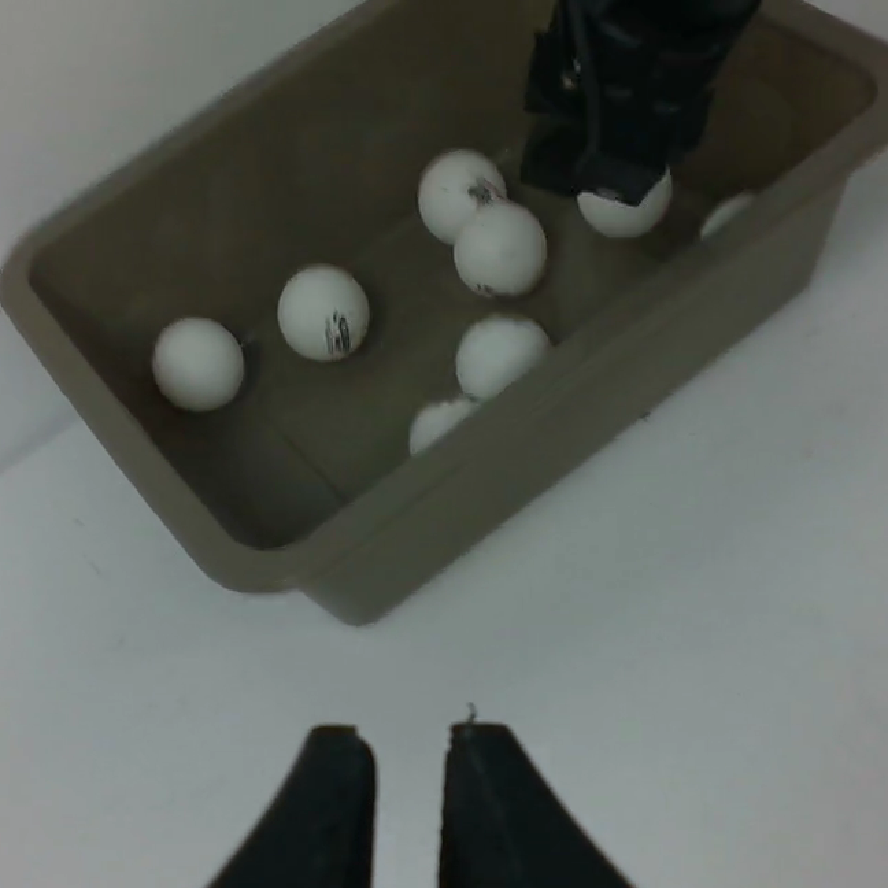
(1) In the real world, how wide is the white table tennis ball near x=322, y=306 (cm)? Return JSON.
Solution: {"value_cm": 3.9}
(2) How far is the white table tennis ball near x=322, y=306 from where the picture was taken (cm)? Return JSON.
Solution: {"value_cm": 53.0}
